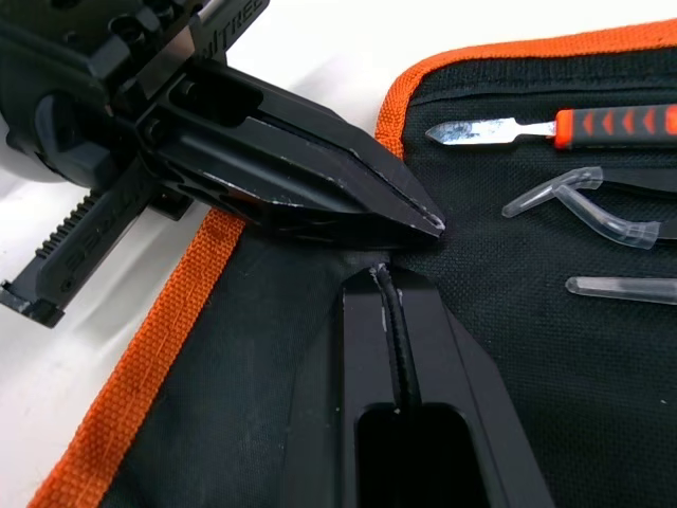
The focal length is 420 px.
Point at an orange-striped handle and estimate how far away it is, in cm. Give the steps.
Location: (633, 126)
Opposite edges: (615, 108), (615, 147)
Size in the image = 147 − 108 = 39 px
Real size ≈ 1.0 cm
Distance from the camera = focal length × real size ÷ size in the image = 420 × 1.0 ÷ 39 = 10.8 cm
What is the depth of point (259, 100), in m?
0.103
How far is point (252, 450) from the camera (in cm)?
8.9
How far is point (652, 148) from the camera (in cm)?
10.3
